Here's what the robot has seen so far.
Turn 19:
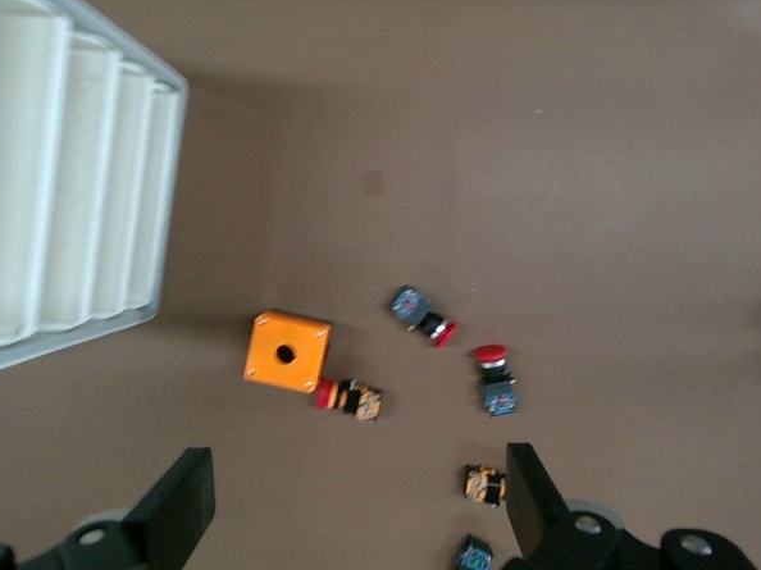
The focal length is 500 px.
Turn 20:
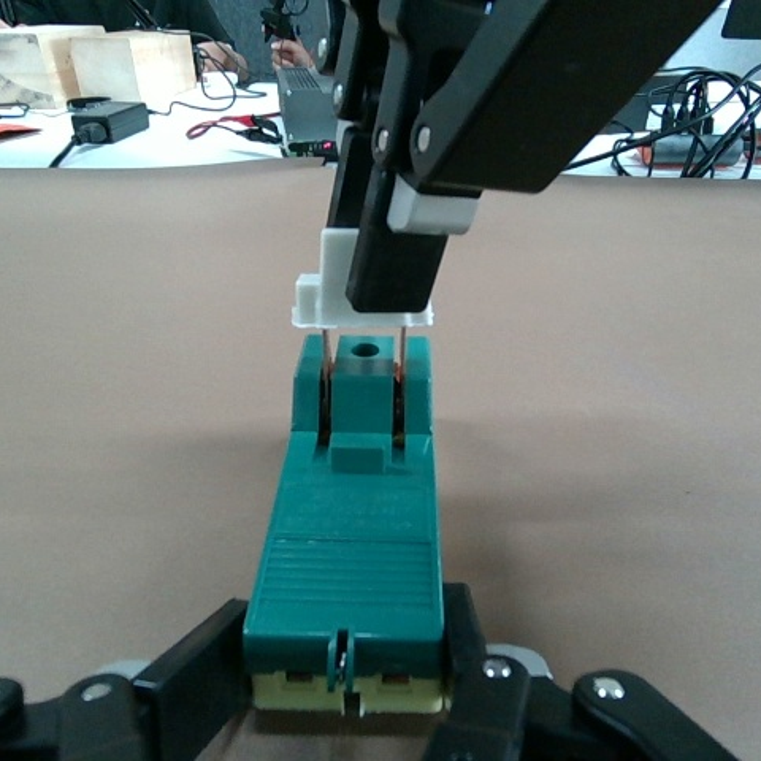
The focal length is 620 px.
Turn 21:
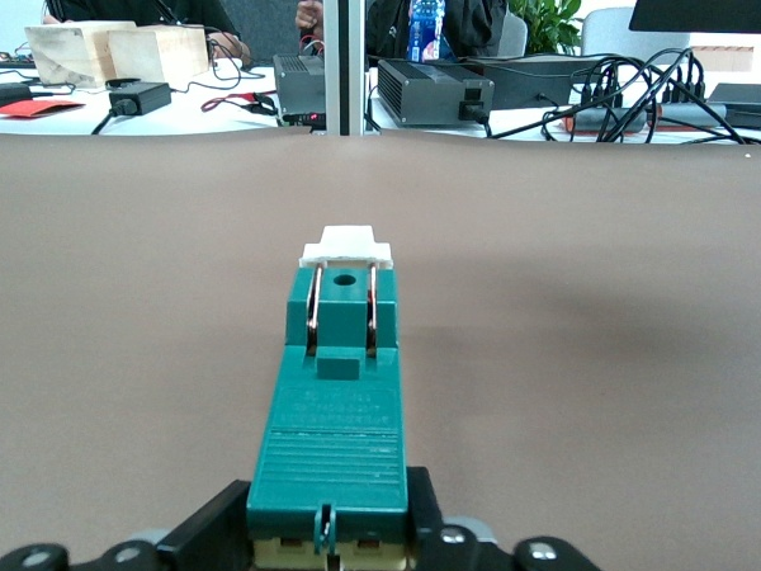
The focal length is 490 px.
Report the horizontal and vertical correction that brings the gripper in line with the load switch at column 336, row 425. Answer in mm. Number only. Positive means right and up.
[4, 29]
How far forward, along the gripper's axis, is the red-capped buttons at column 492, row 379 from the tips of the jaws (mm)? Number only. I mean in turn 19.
414
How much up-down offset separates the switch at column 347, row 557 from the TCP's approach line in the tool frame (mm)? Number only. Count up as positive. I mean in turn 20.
26
